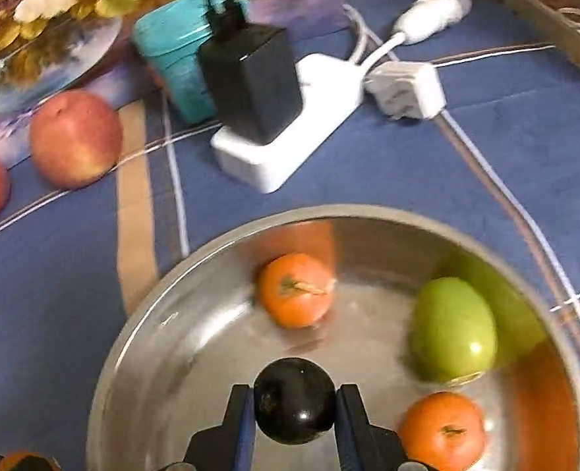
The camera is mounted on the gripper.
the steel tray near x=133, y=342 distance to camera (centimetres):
18.8
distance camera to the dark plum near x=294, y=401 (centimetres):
10.5
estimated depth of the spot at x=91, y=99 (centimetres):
27.4
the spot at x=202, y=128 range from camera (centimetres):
30.9
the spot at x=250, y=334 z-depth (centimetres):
21.1
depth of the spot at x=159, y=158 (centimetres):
29.7
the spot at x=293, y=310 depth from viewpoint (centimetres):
19.1
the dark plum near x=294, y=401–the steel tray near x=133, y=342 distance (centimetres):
11.5
